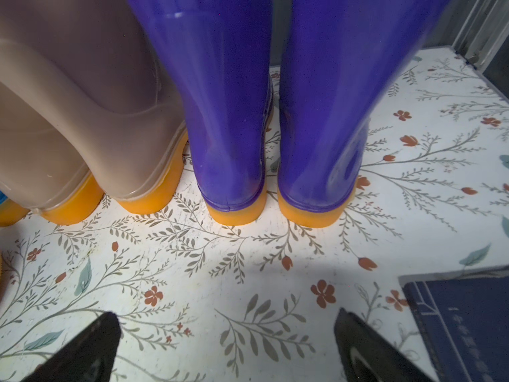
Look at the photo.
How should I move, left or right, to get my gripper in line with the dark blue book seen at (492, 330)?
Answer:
Right
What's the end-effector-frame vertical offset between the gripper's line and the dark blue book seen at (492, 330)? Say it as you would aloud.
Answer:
Twenty-nine millimetres down
